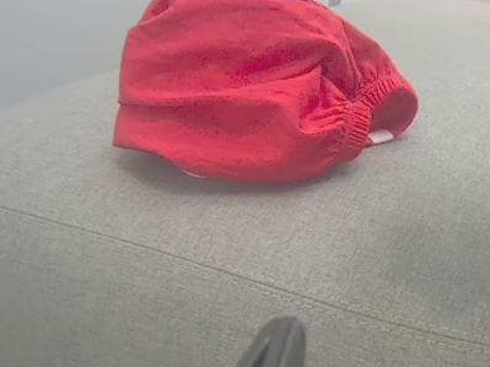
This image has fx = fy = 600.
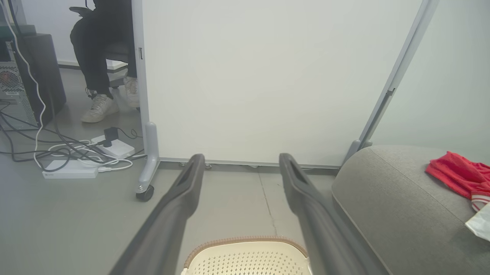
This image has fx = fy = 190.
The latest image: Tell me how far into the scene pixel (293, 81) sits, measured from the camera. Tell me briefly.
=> Roughly 27.6 in from the viewpoint.
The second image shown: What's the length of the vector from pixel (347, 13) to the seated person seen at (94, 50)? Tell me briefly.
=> About 50.1 in, straight-line.
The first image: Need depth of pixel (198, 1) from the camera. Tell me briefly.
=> I'd estimate 15.5 in.
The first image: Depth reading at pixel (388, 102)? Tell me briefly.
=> Estimated at 16.9 in.
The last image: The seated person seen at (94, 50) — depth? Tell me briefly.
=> Maybe 40.5 in.
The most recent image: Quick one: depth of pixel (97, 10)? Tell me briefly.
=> Pixel (97, 10) sits about 37.3 in away.
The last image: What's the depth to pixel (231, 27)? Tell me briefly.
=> I'd say 22.8 in.
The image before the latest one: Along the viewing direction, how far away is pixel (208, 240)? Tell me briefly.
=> That's 14.7 in.
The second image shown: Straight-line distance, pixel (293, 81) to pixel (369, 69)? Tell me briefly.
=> Straight line: 12.5 in.
